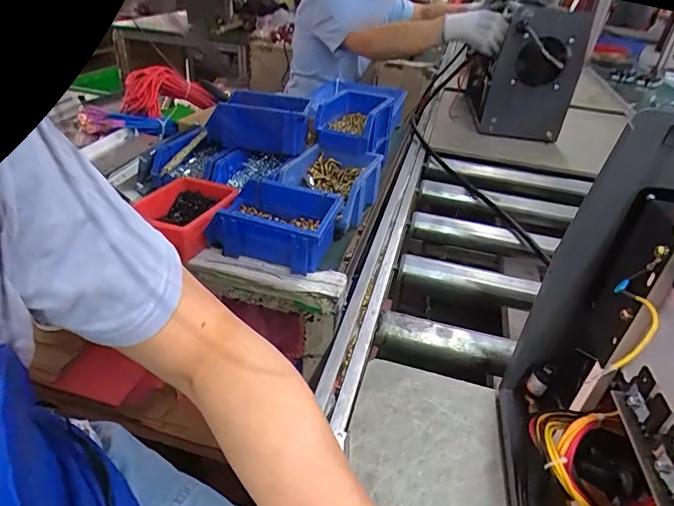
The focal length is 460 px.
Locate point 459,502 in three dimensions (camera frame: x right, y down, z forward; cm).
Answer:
(10.3, 21.0, 38.5)

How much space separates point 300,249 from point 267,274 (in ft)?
0.185

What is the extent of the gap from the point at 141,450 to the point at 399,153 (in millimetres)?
758

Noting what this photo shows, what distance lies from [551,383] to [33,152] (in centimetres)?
44.6

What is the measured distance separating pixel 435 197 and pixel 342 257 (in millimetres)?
402

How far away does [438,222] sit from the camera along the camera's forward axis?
81.6 cm

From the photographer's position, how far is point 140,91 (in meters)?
0.907

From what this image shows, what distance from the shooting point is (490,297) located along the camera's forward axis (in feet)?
2.344

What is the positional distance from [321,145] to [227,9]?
6.035 feet

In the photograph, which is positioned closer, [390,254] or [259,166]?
[390,254]

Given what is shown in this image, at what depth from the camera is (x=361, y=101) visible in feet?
2.953

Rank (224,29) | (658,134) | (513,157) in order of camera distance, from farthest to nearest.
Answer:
(224,29), (513,157), (658,134)

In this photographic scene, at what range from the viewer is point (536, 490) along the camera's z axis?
395mm

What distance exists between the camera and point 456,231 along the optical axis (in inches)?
32.46

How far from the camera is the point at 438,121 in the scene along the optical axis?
1.314 m

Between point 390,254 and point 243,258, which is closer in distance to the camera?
point 243,258

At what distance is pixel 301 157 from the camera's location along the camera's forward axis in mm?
763

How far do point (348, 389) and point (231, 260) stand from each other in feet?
0.772

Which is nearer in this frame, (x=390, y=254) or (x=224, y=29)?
(x=390, y=254)

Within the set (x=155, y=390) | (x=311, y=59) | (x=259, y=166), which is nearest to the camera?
(x=259, y=166)

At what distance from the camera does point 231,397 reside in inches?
12.39

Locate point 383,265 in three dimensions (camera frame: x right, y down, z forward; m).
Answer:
(0.069, 0.018, 0.676)

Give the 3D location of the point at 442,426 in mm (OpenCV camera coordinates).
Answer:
(103, 169, 448)
